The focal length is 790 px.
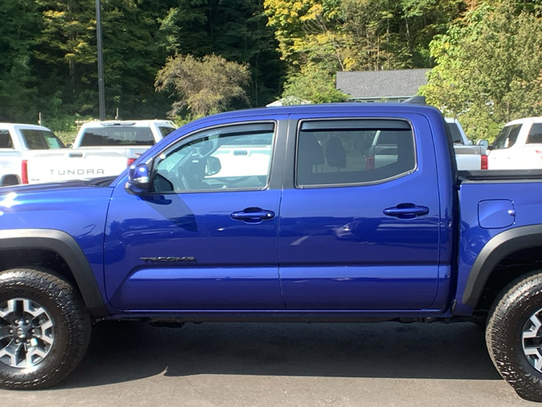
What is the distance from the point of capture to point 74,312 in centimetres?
523

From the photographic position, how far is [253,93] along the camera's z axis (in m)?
74.6

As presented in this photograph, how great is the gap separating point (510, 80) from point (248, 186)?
2274 cm

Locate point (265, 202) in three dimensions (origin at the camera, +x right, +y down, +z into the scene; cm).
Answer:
(-3, -1, 507)

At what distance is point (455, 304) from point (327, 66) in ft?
217

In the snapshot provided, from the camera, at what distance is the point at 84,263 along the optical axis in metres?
5.19

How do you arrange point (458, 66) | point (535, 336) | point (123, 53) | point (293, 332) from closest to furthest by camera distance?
point (535, 336) < point (293, 332) < point (458, 66) < point (123, 53)

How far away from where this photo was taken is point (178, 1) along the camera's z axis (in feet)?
238

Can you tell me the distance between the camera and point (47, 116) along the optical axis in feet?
202

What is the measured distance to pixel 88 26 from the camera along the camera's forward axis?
6259 cm

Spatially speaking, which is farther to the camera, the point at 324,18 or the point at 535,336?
the point at 324,18

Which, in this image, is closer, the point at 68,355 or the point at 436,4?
the point at 68,355

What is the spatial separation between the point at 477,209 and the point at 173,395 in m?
2.31

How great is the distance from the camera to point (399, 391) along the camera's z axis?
5.20m

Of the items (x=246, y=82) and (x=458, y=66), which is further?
(x=246, y=82)

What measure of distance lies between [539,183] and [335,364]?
202 cm

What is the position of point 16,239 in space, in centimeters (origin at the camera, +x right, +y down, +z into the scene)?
(-168, 24, 523)

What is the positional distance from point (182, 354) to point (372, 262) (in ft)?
6.49

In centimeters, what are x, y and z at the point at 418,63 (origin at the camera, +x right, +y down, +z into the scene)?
(1293, -1224, 6884)

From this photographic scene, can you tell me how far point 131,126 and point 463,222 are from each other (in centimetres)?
993

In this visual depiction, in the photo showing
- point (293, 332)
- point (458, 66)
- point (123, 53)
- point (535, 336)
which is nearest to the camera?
point (535, 336)

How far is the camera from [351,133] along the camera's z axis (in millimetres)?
5220

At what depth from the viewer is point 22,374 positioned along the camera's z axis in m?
5.32
